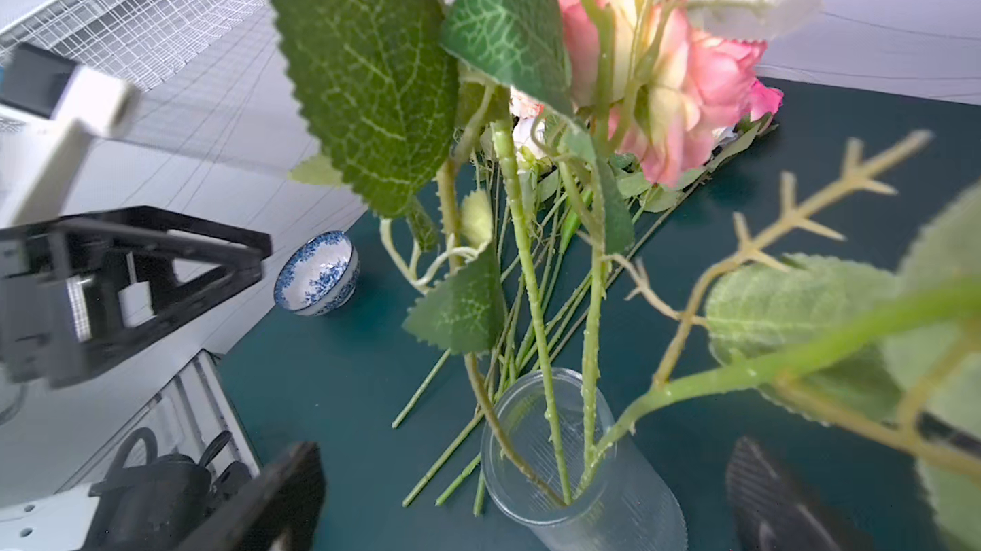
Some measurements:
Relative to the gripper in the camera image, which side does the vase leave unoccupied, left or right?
Left
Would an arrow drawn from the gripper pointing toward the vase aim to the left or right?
Right
